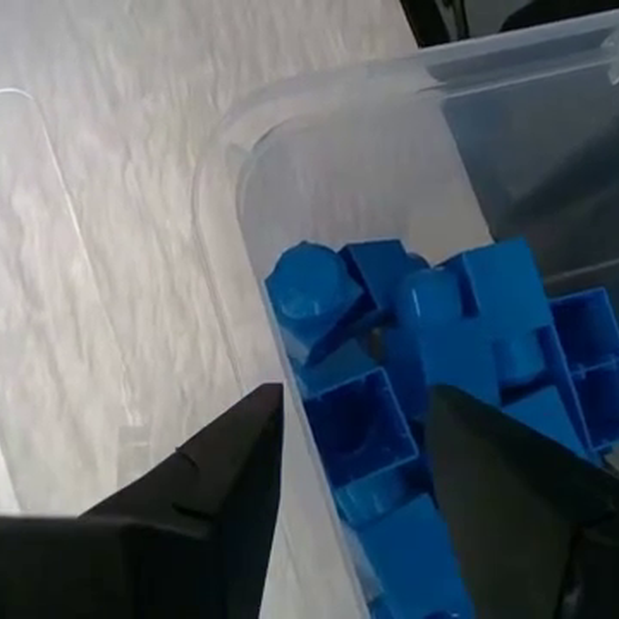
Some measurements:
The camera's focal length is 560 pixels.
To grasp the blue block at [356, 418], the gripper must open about 35 mm.
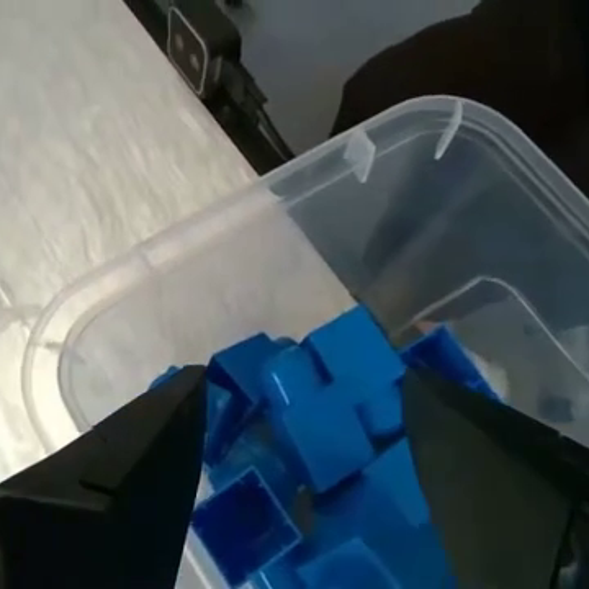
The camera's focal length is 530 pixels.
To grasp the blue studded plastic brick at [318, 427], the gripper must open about 34 mm.
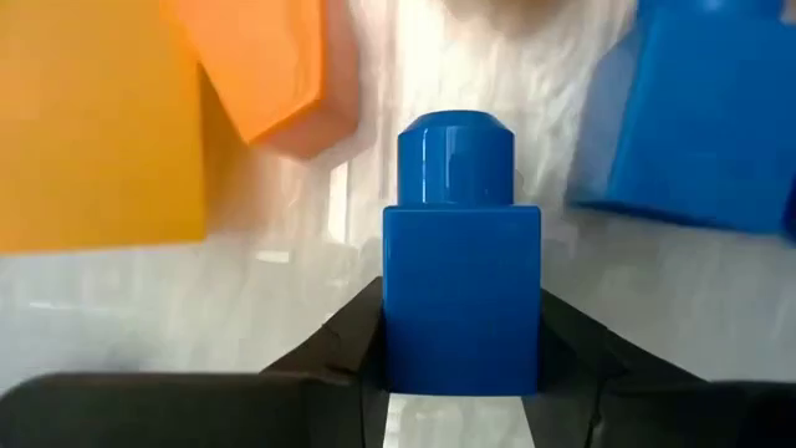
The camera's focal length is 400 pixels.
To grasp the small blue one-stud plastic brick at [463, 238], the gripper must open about 30 mm.
